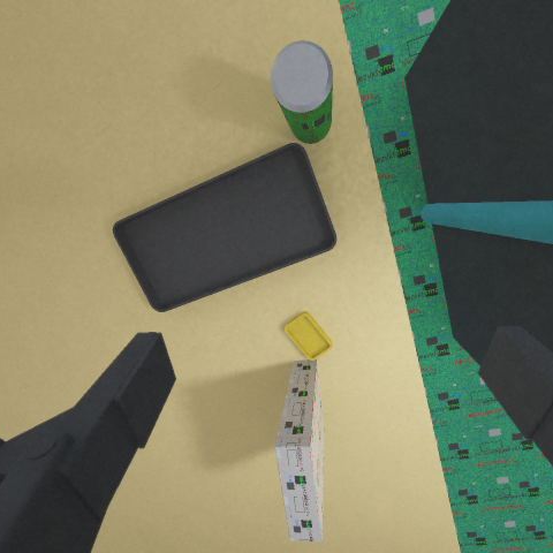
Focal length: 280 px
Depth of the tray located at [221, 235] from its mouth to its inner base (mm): 19
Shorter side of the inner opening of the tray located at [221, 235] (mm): 138
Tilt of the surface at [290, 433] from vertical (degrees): 0
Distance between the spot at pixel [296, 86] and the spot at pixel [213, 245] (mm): 244
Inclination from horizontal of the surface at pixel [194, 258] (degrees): 0
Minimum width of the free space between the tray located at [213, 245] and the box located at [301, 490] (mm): 149
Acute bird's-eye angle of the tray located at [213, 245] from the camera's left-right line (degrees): 23
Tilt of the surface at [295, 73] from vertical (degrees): 90
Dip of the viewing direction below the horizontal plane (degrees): 72
